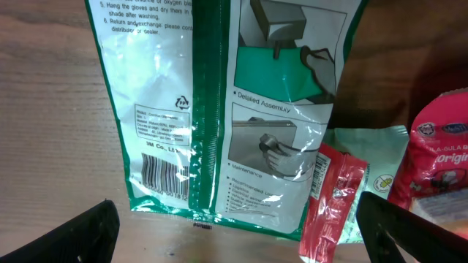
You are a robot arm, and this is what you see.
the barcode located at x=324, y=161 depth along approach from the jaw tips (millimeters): 48
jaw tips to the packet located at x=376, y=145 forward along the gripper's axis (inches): 2
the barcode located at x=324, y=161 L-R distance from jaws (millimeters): right 54
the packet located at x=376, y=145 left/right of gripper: right
